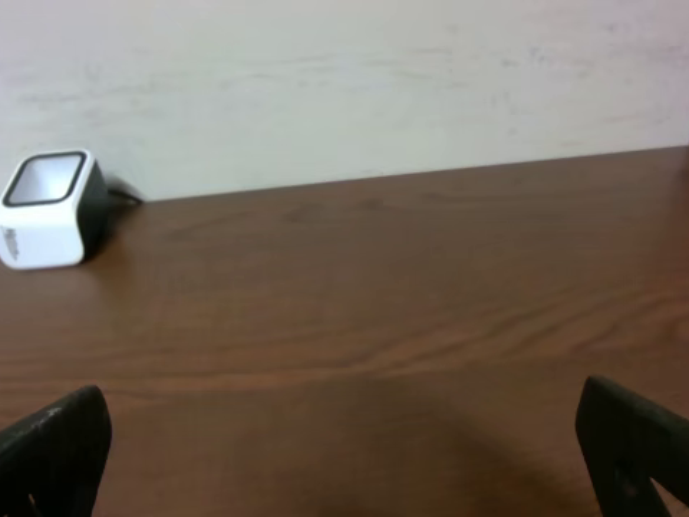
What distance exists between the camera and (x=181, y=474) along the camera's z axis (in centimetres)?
26.5

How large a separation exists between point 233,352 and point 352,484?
0.458ft

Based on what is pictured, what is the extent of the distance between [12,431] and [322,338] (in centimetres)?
28.9

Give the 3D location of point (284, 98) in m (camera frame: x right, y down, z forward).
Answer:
(-0.071, -0.190, 0.549)

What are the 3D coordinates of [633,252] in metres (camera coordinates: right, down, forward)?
(0.265, -0.006, 0.429)

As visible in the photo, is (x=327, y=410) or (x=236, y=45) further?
(x=236, y=45)

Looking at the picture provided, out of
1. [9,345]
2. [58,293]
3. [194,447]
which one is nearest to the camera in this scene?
[194,447]

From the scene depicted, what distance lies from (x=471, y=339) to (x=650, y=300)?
0.501 ft

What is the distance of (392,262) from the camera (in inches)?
17.34

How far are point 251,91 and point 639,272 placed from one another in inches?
17.29

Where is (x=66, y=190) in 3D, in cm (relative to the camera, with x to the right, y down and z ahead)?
(-28.3, -7.0, 46.5)

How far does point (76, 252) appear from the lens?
0.460 meters

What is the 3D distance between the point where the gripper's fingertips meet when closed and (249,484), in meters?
0.193

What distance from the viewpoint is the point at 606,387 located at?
0.291 ft

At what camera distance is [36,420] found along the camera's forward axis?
0.076m

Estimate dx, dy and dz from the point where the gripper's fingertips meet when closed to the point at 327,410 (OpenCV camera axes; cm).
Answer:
(-0.8, 6.3, 20.4)

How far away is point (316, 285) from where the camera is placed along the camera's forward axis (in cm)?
41.6

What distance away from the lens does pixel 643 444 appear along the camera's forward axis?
7.8 cm

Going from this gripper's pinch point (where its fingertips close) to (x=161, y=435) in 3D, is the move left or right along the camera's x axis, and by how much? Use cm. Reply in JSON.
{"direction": "left", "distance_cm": 11.2}

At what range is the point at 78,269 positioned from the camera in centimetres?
46.6

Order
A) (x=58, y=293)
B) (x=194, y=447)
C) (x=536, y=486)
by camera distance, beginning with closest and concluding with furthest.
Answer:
1. (x=536, y=486)
2. (x=194, y=447)
3. (x=58, y=293)

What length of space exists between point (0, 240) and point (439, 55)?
1.675 ft

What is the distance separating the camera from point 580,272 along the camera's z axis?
0.408 m

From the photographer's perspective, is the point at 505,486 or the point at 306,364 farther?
the point at 306,364

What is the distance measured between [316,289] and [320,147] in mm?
241

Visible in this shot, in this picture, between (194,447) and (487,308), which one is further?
(487,308)

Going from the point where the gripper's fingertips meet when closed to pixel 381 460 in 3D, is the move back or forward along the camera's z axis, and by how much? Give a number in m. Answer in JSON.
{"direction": "forward", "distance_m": 0.172}
